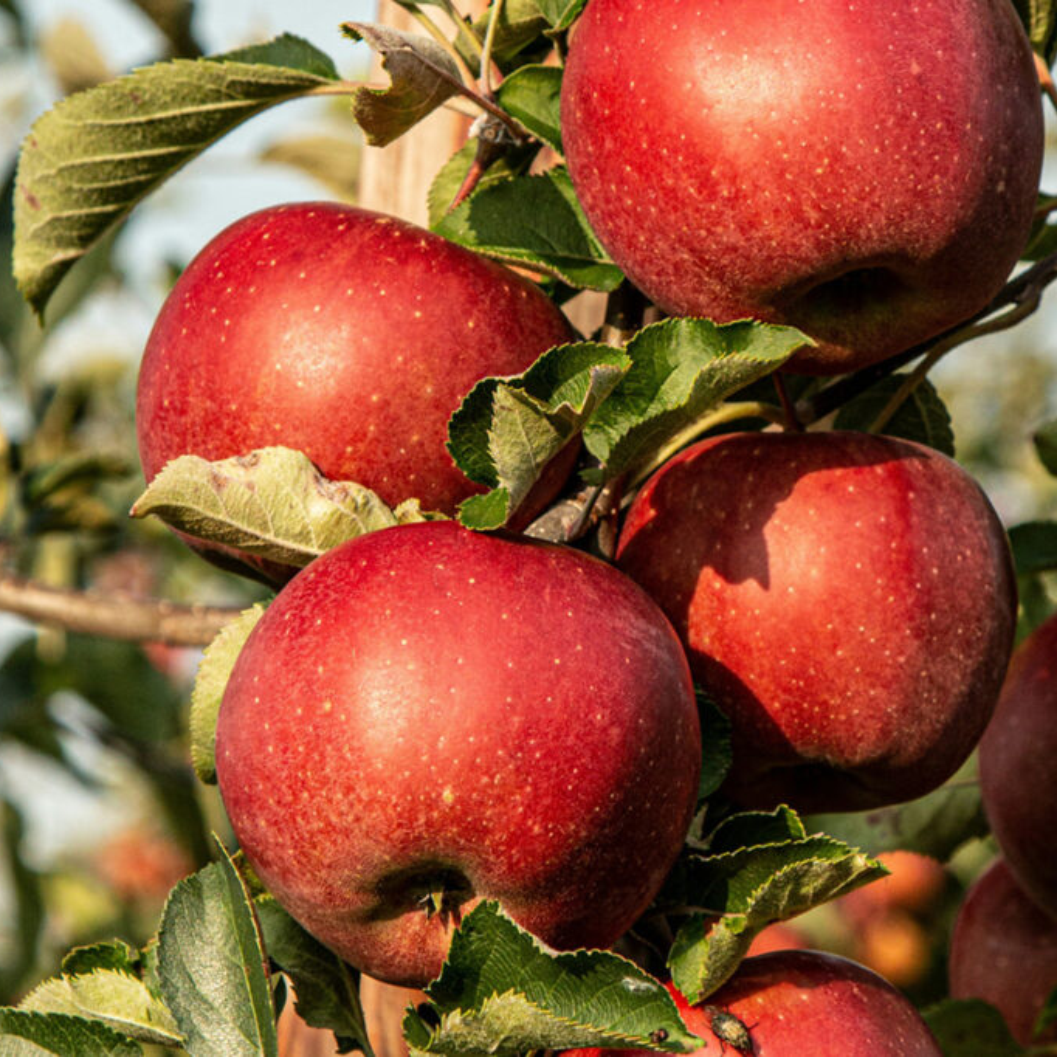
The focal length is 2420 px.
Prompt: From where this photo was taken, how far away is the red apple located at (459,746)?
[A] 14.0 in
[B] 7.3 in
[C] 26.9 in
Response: A

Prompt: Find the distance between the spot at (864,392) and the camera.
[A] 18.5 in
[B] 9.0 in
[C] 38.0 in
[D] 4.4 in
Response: A

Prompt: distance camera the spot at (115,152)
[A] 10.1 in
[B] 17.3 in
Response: B

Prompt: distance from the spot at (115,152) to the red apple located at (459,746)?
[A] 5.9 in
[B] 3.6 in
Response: A

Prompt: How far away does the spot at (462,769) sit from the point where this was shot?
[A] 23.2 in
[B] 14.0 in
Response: B

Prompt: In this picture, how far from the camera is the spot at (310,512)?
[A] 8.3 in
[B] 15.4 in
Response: B

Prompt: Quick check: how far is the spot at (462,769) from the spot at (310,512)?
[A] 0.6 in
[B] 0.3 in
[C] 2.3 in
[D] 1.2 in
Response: C

